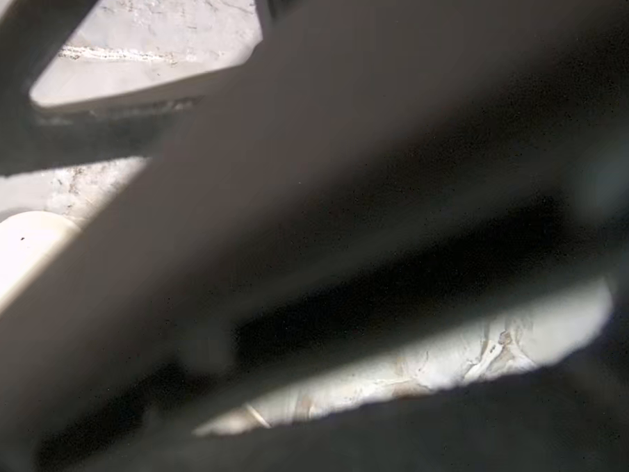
Of the two, point (x=217, y=1) and point (x=511, y=379), the one nearest the camera is point (x=511, y=379).
Of the two, point (x=57, y=117) and point (x=153, y=7), the one nearest the camera is point (x=57, y=117).
Relative to the camera, point (x=90, y=159) sits at a depth of 8.4 centimeters.
Point (x=57, y=117) and point (x=153, y=7) are 36.4 centimeters apart.
The estimated distance from point (x=511, y=379) to point (x=217, y=1) is 44.8 centimeters.
